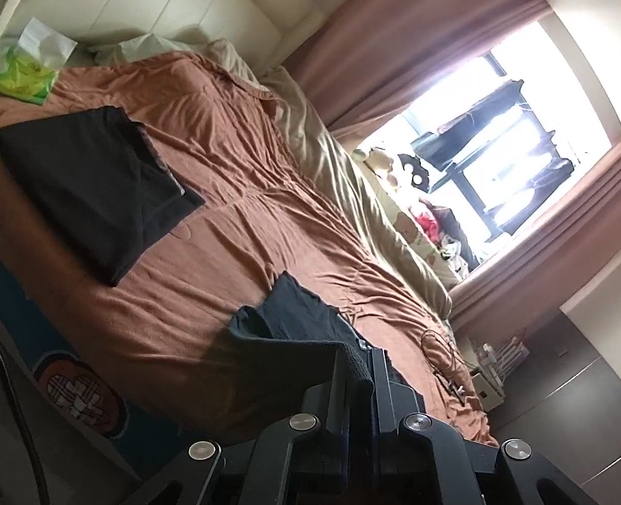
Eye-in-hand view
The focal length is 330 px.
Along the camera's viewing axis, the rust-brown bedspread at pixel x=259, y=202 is 0.9 m out.
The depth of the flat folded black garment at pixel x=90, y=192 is 0.4 m.
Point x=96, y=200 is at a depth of 0.4 m.
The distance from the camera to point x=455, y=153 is 2.1 m.
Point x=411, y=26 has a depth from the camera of 1.5 m.
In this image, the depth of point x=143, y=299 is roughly 0.4 m.
